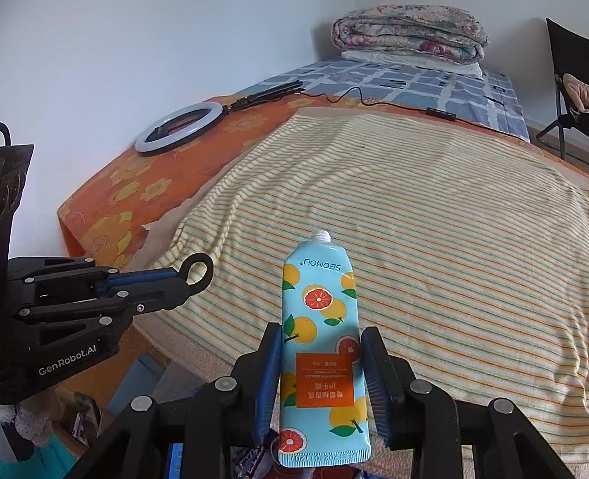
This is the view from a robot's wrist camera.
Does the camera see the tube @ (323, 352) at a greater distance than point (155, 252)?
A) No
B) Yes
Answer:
A
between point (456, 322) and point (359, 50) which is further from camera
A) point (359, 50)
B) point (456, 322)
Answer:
A
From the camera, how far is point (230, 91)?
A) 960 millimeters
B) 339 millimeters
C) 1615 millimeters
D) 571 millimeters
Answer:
A
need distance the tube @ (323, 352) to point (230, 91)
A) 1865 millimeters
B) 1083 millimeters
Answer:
B
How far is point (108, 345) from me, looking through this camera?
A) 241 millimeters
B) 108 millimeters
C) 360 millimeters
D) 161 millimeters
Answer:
B
